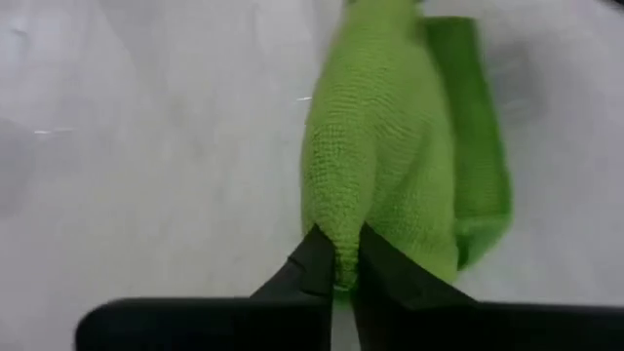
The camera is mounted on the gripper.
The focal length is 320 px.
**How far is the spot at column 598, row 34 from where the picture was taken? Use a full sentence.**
Along the camera's viewing axis, the spot at column 598, row 34 is 7 in out.

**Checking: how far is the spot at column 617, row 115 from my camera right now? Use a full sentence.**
Seen from the camera, the spot at column 617, row 115 lies at a depth of 6 in.

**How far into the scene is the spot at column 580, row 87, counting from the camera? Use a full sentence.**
The spot at column 580, row 87 sits 7 in from the camera.

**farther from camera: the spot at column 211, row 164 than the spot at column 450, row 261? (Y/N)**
Y

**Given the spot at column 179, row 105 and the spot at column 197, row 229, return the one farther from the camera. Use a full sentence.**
Of the spot at column 179, row 105 and the spot at column 197, row 229, the more distant from the viewpoint is the spot at column 179, row 105.

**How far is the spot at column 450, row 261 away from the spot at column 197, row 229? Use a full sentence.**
From the spot at column 450, row 261 to the spot at column 197, row 229 it is 4 in.

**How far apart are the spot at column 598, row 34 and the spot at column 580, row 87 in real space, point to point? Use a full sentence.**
The direct distance between the spot at column 598, row 34 and the spot at column 580, row 87 works out to 2 in.

